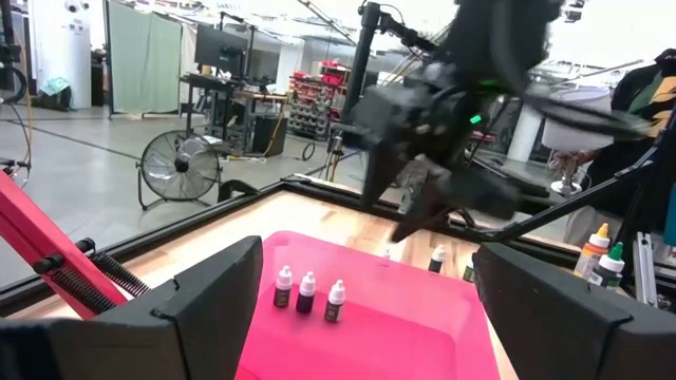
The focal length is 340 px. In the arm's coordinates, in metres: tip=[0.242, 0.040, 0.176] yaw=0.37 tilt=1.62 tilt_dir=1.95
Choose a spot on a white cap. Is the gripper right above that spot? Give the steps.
White cap: pixel (285, 273)
Where the gripper would land: below the image
Error right in the image ≈ -0.049 m
Error up in the image ≈ 0.284 m
Image right, in the arm's axes = (cos(yaw), sin(yaw)) = (cos(0.37), sin(0.37)) = (0.932, 0.362)
Image up, in the arm's axes = (-sin(yaw), cos(yaw)) = (-0.362, 0.932)
Move = error right × image right + error up × image up = -0.049 × (0.932, 0.362) + 0.284 × (-0.362, 0.932) = (-0.148, 0.247) m
Goal = tip + move = (0.242, 0.040) + (-0.148, 0.247) = (0.094, 0.287) m
Distance to move = √((-0.148)² + 0.247²) = 0.288 m
Lined up (within 0.02 m)? 0.288 ≥ 0.02, so no
